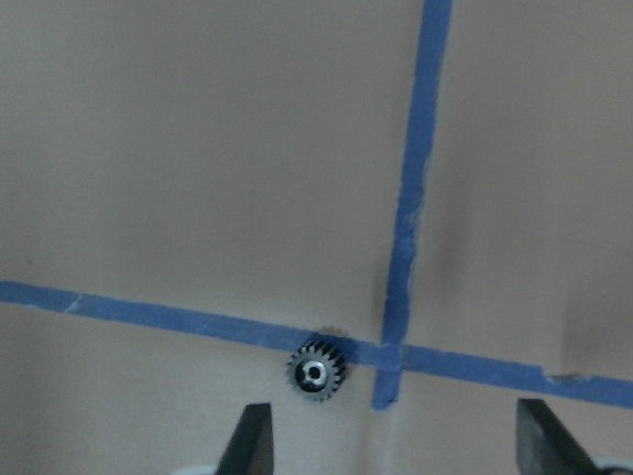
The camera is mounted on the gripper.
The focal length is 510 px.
In this image, how far are the gripper's fingertips from the small dark toothed bearing gear?
Answer: about 1.8 in
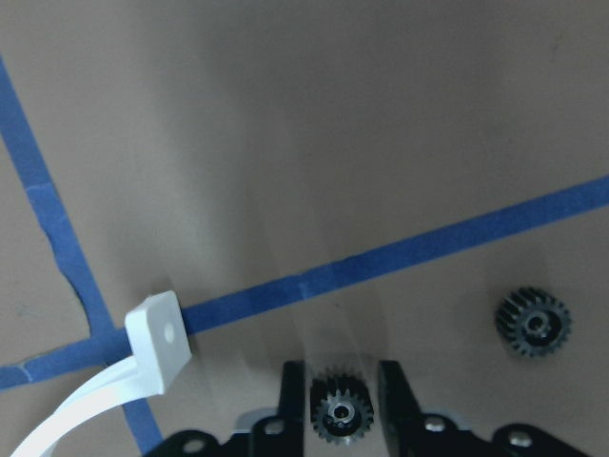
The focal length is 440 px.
In this image, how far are the gripper's fingertips from the small dark toothed bearing gear seen at x=534, y=321?
Answer: about 2.8 in
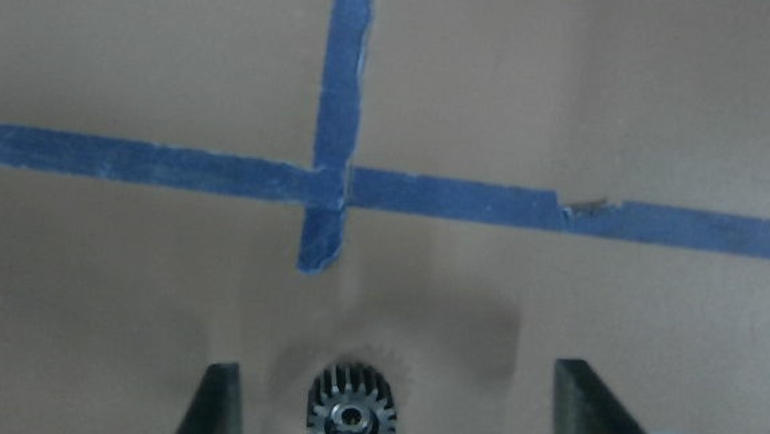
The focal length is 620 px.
In this image, how far are the gripper's fingertips from the small dark toothed bearing gear?
Answer: about 0.7 in
